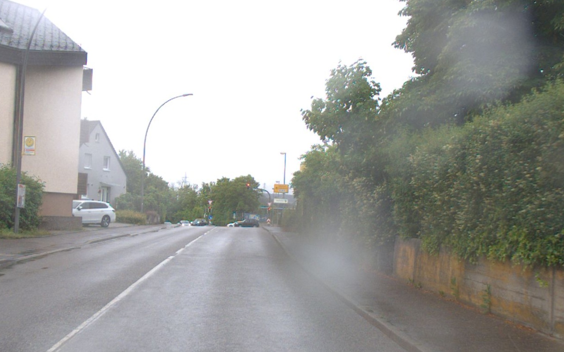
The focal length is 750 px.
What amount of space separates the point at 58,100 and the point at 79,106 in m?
1.40

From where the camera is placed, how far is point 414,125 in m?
17.2

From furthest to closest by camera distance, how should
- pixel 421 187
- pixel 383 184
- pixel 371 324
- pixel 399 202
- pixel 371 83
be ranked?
pixel 371 83
pixel 383 184
pixel 399 202
pixel 421 187
pixel 371 324

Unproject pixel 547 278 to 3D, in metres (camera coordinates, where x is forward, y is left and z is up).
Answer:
(9.14, -3.16, -1.17)

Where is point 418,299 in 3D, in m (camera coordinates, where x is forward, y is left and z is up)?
(12.03, -2.17, -1.89)

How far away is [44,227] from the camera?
3097 cm

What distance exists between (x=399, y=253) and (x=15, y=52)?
23.4 m

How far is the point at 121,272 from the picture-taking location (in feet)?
54.5

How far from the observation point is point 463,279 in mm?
12131

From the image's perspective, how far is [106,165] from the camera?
70243 millimetres

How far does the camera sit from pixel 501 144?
10.1 meters

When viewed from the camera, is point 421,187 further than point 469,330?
Yes

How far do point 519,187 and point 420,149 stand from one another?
15.6ft

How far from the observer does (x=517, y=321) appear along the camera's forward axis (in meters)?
9.85

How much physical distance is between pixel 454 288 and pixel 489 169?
277 centimetres

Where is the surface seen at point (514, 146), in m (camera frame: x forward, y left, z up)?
(9.59, -2.90, 0.35)

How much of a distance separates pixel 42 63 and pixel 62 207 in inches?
287

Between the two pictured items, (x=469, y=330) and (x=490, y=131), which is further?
(x=490, y=131)

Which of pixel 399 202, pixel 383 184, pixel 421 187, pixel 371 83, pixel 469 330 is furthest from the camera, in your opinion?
pixel 371 83

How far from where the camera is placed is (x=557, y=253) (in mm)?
8786

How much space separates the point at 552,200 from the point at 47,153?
3178 centimetres

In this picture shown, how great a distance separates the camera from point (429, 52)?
62.8 feet

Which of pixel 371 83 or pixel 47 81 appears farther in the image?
pixel 47 81
